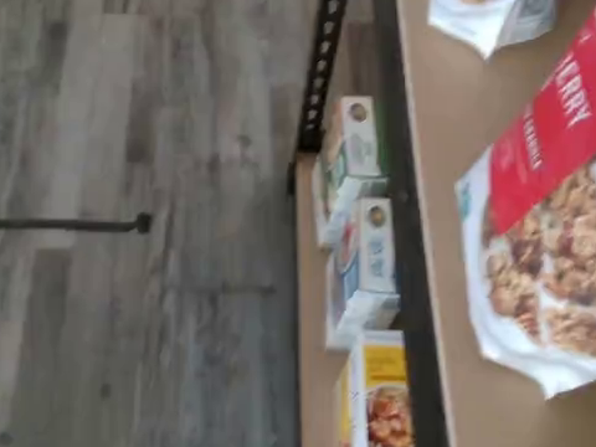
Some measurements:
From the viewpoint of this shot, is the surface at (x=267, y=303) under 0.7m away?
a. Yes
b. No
b. No
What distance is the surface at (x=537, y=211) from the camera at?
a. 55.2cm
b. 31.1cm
b. 31.1cm
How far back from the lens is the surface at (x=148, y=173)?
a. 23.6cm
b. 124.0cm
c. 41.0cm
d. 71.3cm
b. 124.0cm
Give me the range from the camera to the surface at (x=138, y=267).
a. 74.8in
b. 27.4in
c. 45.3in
c. 45.3in
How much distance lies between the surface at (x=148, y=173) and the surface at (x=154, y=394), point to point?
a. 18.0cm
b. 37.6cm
b. 37.6cm
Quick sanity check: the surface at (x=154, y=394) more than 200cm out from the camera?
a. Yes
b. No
b. No
